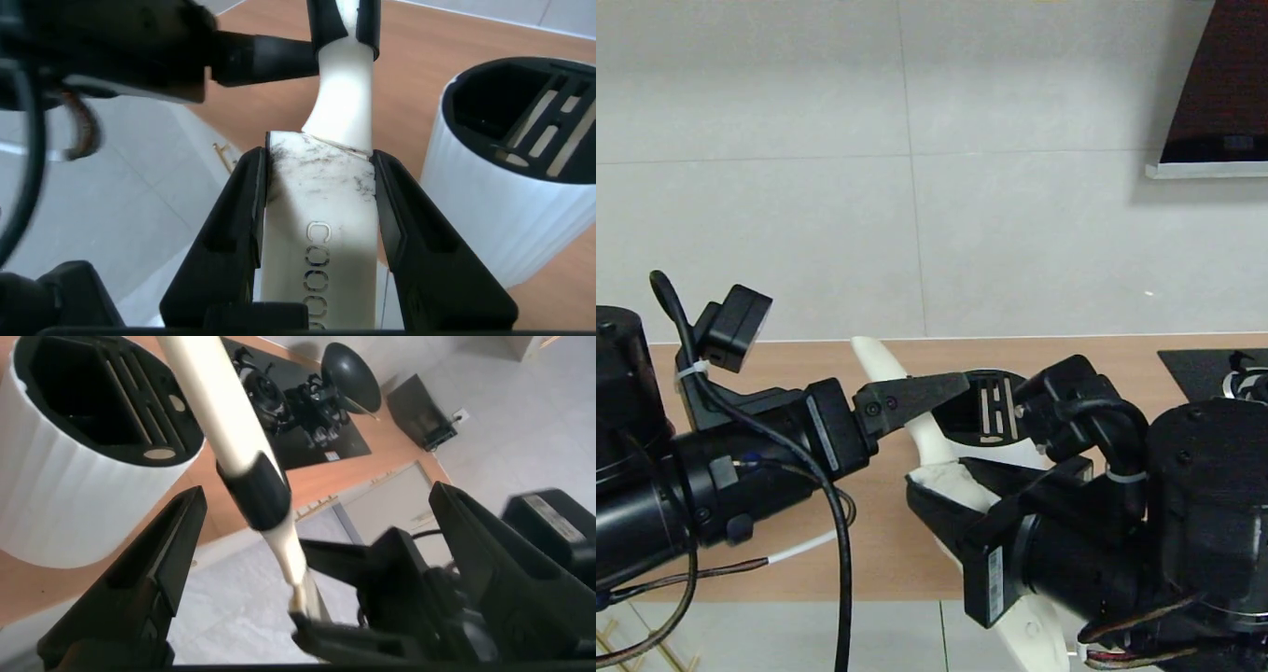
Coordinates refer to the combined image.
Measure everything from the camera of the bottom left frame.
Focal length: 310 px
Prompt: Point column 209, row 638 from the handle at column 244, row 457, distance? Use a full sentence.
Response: The segment joining point column 209, row 638 and the handle at column 244, row 457 has a length of 135.1cm.

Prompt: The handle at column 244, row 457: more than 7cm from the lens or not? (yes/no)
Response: Yes.

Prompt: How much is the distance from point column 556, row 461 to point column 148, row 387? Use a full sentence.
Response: Point column 148, row 387 lies at a distance from point column 556, row 461 of about 213.8cm.

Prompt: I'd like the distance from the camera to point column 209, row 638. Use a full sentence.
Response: Along the camera's viewing axis, point column 209, row 638 is 126.9cm out.

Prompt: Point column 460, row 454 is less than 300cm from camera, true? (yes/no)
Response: Yes.

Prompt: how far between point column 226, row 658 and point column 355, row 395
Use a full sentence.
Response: The direct distance between point column 226, row 658 and point column 355, row 395 works out to 117.9cm.

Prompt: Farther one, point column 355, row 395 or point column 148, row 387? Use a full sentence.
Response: Measured from the camera, the farther of point column 355, row 395 and point column 148, row 387 is point column 355, row 395.

